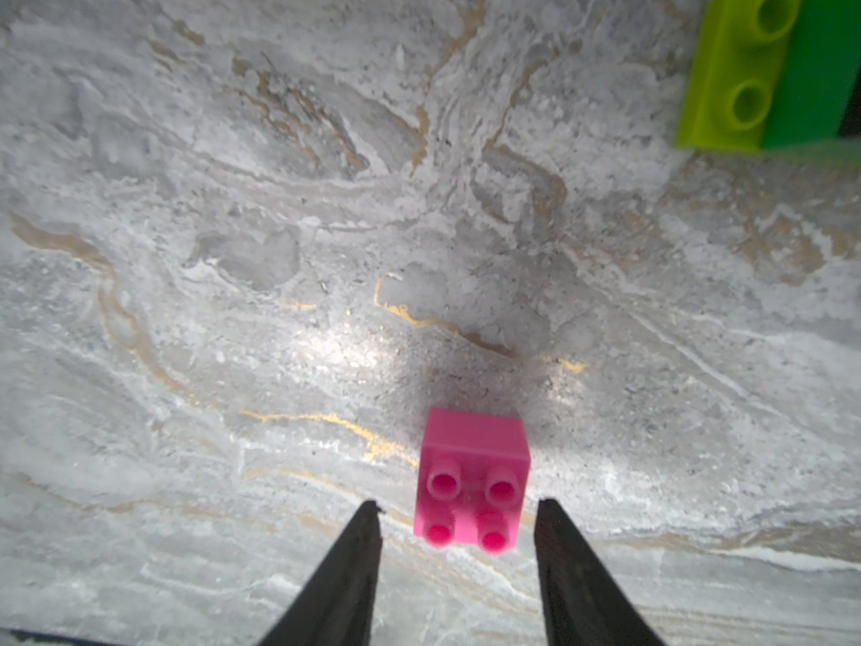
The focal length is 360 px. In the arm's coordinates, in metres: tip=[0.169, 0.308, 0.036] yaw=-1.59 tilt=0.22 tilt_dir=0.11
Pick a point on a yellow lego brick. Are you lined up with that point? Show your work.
Yellow lego brick: at (745, 32)
Spot straight below the gripper: (467, 450)
Gap right in the picture ≈ 0.062 m
Gap up in the picture ≈ 0.110 m
Picture right, in the arm's axes = (cos(yaw), sin(yaw)) = (cos(-1.59), sin(-1.59)) = (-0.019, -1.000)
Picture up, in the arm's axes = (-sin(yaw), cos(yaw)) = (1.000, -0.019)
Move = gap right × picture right + gap up × picture up = 0.062 × (-0.019, -1.000) + 0.110 × (1.000, -0.019) = (0.109, -0.064) m
New position = tip + move = (0.169, 0.308) + (0.109, -0.064) = (0.278, 0.244) m
Distance to move = √(0.109² + (-0.064)²) = 0.126 m
Lined up (within 0.02 m)? 0.126 ≥ 0.02, so no
